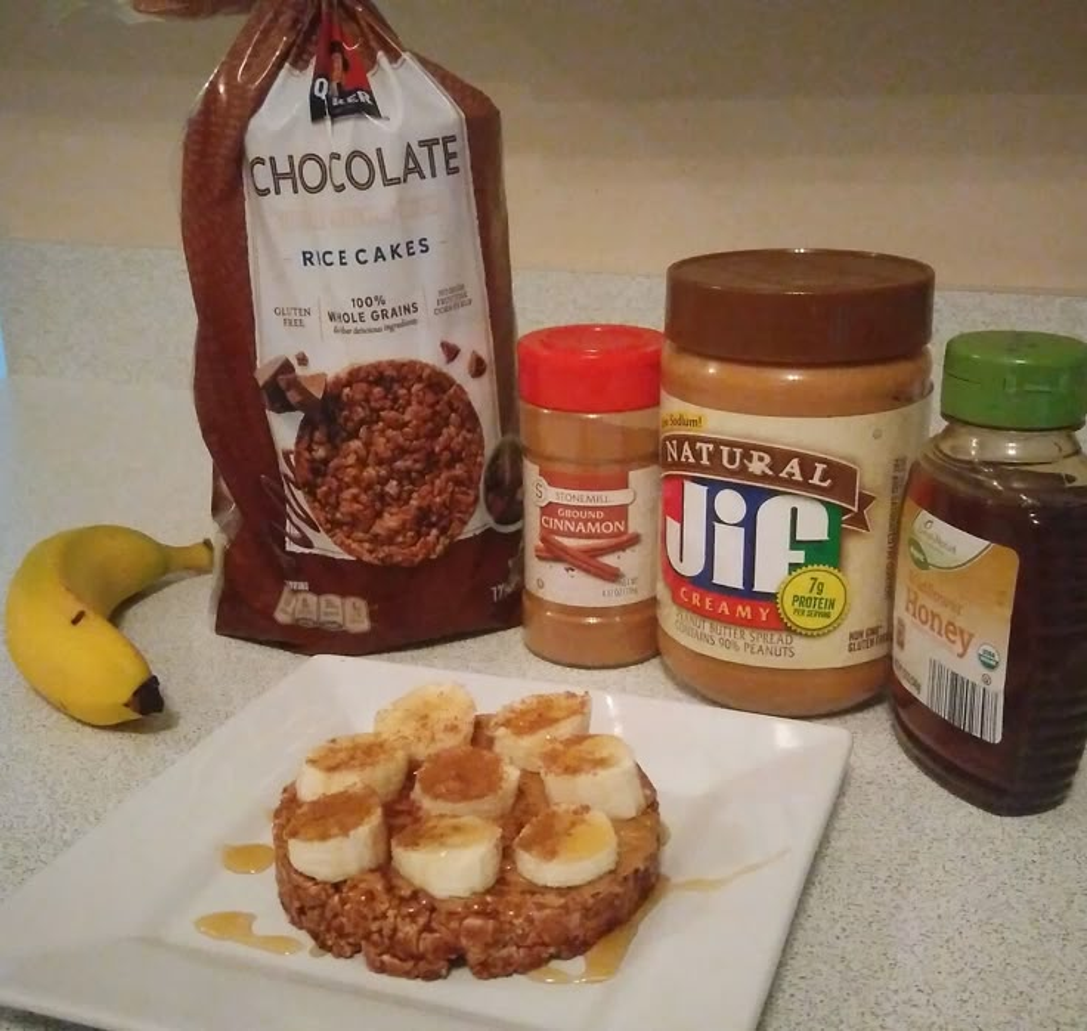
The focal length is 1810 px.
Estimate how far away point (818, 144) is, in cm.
70.5
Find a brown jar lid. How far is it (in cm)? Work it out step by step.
Location: (801, 306)
Endpoints: (668, 306), (931, 306)
Apparent size = 931 - 668 = 263 px
True size ≈ 7.8 cm
Distance from the camera = focal length · true size / apparent size = 1810 · 7.8 / 263 = 53.7 cm
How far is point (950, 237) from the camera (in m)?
0.701
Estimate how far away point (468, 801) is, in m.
0.495
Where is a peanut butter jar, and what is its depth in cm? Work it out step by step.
Location: (786, 471)
Endpoints: (764, 711), (808, 250)
Apparent size = √((808 - 764)² + (711 - 250)²) = 463 px
True size ≈ 14.2 cm
Distance from the camera = focal length · true size / apparent size = 1810 · 14.2 / 463 = 55.5 cm
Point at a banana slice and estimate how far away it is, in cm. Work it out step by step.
Location: (353, 767)
Endpoints: (299, 774), (406, 759)
Apparent size = √((406 - 299)² + (774 - 759)²) = 108 px
True size ≈ 3.1 cm
Distance from the camera = focal length · true size / apparent size = 1810 · 3.1 / 108 = 52.0 cm
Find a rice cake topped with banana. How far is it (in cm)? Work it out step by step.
Location: (468, 835)
Endpoints: (276, 855), (657, 817)
Apparent size = √((657 - 276)² + (855 - 817)²) = 383 px
True size ≈ 10.2 cm
Distance from the camera = focal length · true size / apparent size = 1810 · 10.2 / 383 = 48.2 cm
